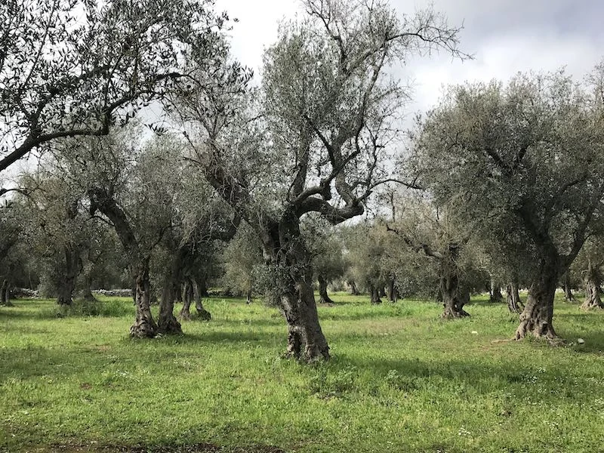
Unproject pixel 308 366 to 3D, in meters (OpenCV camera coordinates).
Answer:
(0.18, 3.91, 14.06)

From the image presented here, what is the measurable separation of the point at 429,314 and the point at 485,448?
30.1 meters

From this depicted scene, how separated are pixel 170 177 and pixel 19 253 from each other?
100 feet

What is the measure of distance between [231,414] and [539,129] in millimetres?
14140

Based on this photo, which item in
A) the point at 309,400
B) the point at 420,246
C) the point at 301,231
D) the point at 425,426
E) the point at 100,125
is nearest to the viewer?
the point at 100,125

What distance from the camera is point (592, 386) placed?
12070 mm

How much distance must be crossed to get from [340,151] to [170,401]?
783 cm

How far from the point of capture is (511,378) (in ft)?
42.6

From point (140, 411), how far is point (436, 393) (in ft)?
21.0

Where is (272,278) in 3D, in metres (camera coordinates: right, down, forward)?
(-0.84, 1.52, 14.60)

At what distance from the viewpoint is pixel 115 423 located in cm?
909

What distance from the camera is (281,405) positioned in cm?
1044

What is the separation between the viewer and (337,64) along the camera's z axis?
1409cm

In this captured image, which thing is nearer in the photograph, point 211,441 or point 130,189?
point 211,441

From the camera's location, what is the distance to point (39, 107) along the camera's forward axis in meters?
6.94

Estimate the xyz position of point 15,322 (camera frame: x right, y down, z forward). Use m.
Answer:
(-16.10, 5.41, 28.33)

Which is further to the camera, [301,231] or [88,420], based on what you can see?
[301,231]

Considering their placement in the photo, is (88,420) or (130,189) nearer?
(88,420)

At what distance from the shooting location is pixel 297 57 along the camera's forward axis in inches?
543

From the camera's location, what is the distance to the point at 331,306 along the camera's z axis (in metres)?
52.5

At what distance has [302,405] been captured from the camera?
10469mm

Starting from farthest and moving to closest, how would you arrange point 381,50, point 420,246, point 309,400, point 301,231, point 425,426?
point 420,246, point 301,231, point 381,50, point 309,400, point 425,426

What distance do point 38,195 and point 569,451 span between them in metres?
18.5
